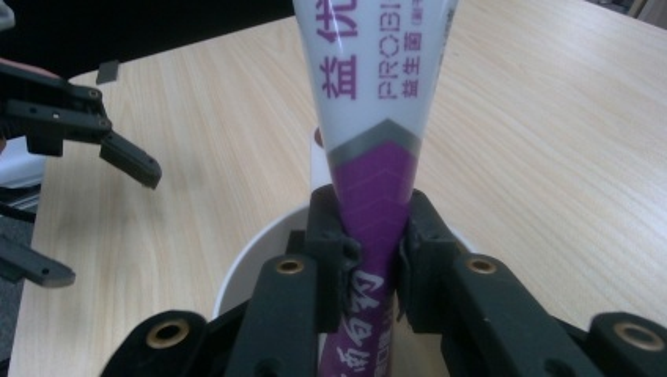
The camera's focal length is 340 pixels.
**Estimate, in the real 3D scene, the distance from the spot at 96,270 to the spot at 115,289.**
23 millimeters

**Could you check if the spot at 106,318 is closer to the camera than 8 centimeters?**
Nope

